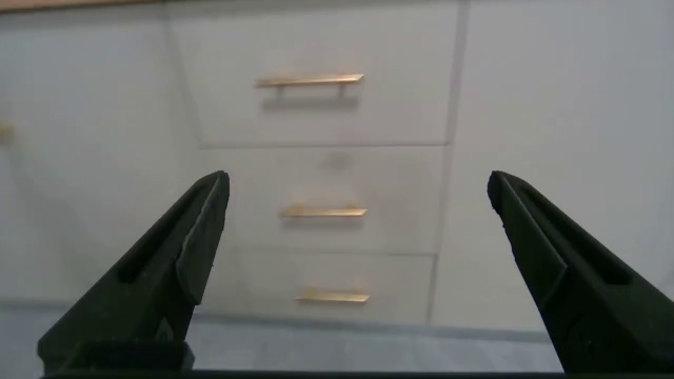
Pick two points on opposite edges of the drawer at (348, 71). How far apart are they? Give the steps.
Physical size ~ 38.6 cm
Edge pixels: (185, 74), (450, 70)
Size in pixels = sqrt((450 - 185)**2 + (74 - 70)**2) = 265 px
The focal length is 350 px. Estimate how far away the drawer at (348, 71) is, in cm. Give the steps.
Distance from the camera = focal length * physical size / size in pixels = 350 * 38.6 / 265 = 51.0 cm
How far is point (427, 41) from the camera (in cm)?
45.2
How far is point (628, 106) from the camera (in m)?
0.463
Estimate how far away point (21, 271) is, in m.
0.927
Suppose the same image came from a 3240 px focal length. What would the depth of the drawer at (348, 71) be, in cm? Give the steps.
Distance from the camera = focal length * physical size / size in pixels = 3240 * 38.6 / 265 = 471.9 cm
